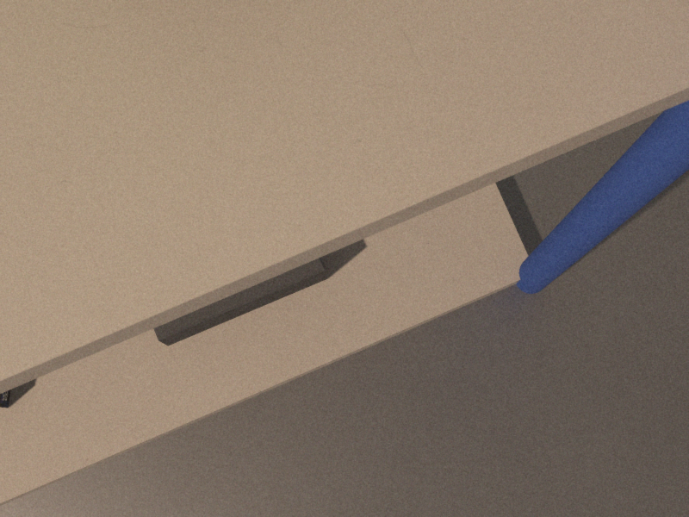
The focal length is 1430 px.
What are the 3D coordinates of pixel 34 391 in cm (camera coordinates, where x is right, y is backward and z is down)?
(-11.9, -54.8, 5.1)

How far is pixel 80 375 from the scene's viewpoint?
1.800 ft

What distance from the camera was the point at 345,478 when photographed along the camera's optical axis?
0.558m

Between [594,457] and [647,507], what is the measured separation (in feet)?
0.091

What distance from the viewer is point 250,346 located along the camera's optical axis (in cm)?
55.0

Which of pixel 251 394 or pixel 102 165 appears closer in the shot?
pixel 102 165

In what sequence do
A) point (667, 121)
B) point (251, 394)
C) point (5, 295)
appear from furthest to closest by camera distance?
point (251, 394)
point (667, 121)
point (5, 295)

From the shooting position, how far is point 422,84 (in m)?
0.243

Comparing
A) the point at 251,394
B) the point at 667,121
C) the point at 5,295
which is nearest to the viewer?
the point at 5,295

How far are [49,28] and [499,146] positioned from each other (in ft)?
0.262

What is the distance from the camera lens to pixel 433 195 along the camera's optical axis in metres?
0.241

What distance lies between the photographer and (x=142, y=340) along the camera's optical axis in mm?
550

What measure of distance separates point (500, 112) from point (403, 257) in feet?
1.025

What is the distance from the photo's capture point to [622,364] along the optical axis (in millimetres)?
563

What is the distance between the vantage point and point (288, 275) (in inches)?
20.61

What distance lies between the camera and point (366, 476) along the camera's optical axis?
0.558m

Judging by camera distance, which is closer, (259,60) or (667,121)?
(259,60)

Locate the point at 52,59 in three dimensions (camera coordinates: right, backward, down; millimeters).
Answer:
(-50, -244, -34)

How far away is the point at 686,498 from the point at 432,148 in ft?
1.163

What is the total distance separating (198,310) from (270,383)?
0.151ft

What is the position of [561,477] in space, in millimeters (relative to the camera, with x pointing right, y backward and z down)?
(85, -558, 86)
